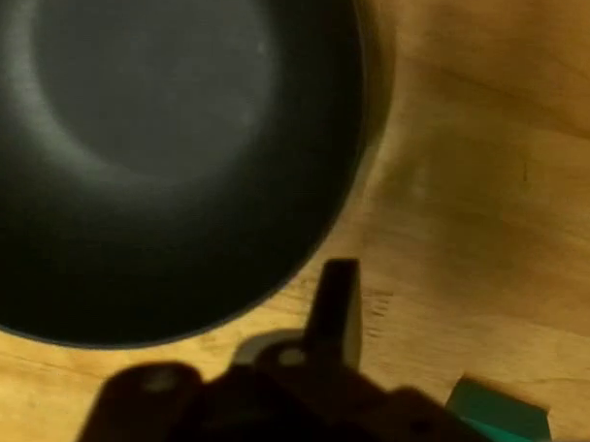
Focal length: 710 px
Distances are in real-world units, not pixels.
need distance the spot at x=234, y=371 to the spot at x=220, y=138

16.9cm

Estimate the camera's range to the spot at x=217, y=172.

28.2cm

Could you tell me how far apart the spot at x=217, y=172 and the spot at x=368, y=260 really are?

6.7cm

Next, the distance between the spot at x=483, y=376 and the spot at x=173, y=6.

18.6cm

Tell which is farther away: the spot at x=368, y=260 or the spot at x=234, y=371.

the spot at x=368, y=260

Nearer to camera: the spot at x=483, y=376, or the spot at x=160, y=315?

the spot at x=160, y=315

